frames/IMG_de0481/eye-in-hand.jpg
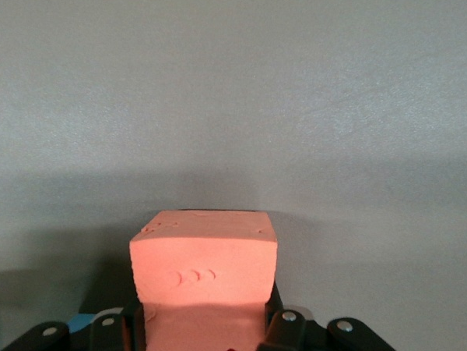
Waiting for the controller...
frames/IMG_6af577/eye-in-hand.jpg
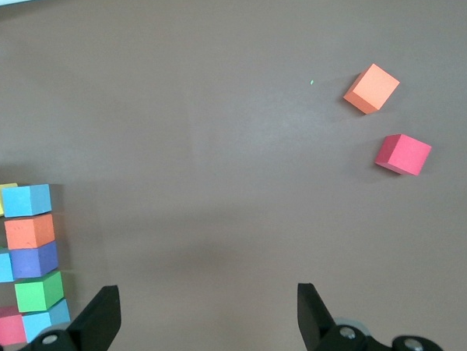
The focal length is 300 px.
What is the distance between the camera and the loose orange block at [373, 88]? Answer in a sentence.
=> The camera depth at the loose orange block at [373, 88] is 0.555 m.
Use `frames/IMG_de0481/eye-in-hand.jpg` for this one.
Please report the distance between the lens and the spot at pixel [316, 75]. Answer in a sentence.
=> The distance from the camera to the spot at pixel [316, 75] is 0.181 m.
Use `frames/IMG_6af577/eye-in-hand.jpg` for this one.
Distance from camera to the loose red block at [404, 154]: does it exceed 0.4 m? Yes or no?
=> yes
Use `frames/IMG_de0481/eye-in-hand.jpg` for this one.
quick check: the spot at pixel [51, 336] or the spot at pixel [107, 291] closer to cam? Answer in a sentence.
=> Out of the spot at pixel [51, 336] and the spot at pixel [107, 291], closest to the camera is the spot at pixel [51, 336].
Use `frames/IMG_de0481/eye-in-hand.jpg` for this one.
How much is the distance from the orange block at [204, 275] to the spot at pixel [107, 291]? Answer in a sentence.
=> From the orange block at [204, 275] to the spot at pixel [107, 291] it is 0.108 m.
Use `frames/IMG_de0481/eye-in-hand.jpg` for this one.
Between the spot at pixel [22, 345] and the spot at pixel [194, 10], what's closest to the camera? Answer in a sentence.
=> Comparing the spot at pixel [22, 345] with the spot at pixel [194, 10], the nearer to the camera is the spot at pixel [22, 345].
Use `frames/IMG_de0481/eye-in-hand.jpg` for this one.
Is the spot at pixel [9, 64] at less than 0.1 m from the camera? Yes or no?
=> no
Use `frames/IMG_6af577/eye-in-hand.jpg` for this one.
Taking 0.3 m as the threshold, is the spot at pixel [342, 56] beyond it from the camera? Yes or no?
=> yes
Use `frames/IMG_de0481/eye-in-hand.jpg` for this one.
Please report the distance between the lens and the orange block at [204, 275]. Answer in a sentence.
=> The range from the camera to the orange block at [204, 275] is 0.122 m.
